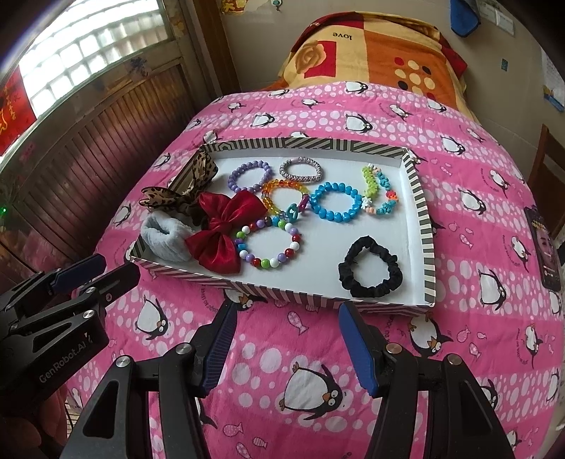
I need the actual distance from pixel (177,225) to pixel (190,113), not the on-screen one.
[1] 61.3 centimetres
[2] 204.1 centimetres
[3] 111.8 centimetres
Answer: [1]
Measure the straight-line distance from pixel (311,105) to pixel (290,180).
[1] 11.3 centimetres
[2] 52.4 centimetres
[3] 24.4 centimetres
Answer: [3]
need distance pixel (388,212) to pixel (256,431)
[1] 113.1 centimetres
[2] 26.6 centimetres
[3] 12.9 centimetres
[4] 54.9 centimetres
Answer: [2]
